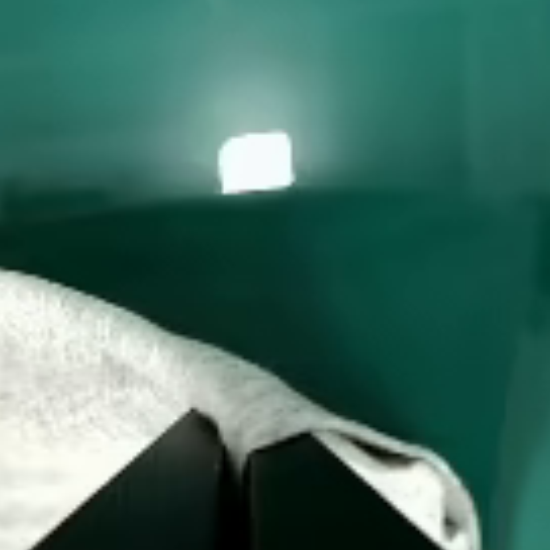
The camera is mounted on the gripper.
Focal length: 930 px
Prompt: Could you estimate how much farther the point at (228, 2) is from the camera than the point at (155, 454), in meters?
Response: 0.090 meters

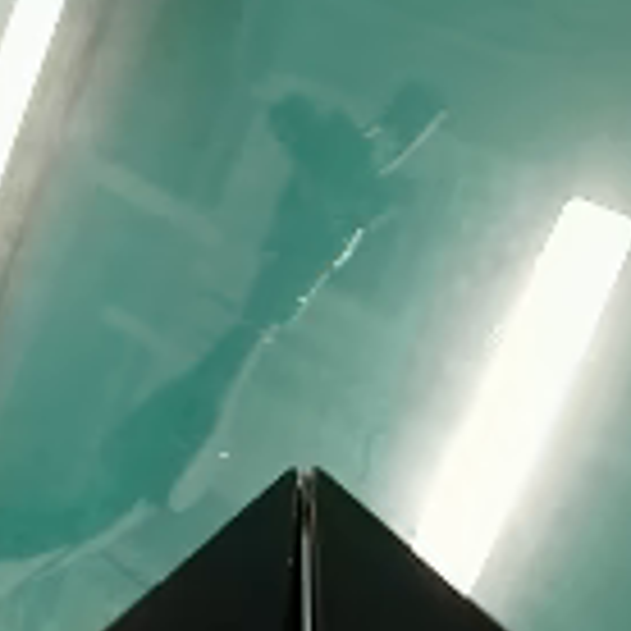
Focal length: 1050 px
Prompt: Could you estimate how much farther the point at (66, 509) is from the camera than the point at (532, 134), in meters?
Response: 0.113 meters

